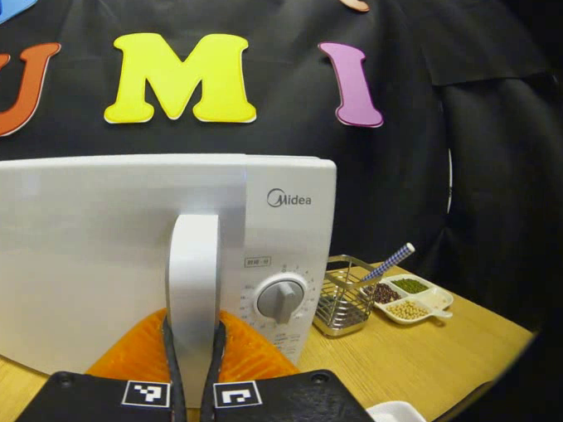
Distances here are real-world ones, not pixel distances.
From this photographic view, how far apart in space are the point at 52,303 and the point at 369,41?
40.12 inches

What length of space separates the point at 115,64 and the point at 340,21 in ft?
2.33

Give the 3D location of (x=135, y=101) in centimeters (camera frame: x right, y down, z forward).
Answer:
(-30.1, -27.5, 46.4)

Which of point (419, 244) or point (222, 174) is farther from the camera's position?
point (419, 244)

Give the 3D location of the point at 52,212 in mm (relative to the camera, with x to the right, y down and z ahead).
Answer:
(-129, 3, 110)

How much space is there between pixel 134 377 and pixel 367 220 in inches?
28.50

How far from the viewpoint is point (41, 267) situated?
111 millimetres

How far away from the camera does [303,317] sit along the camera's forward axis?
0.676 feet

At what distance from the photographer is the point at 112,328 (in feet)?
0.43

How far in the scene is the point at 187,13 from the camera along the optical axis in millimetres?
488

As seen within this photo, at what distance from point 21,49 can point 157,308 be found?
0.80 m

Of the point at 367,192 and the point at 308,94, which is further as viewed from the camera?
the point at 367,192

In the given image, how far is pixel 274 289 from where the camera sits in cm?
18.7

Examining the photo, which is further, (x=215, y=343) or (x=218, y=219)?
(x=218, y=219)

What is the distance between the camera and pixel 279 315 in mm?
190

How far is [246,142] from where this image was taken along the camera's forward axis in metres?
0.57

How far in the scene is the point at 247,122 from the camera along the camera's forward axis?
1.854 feet
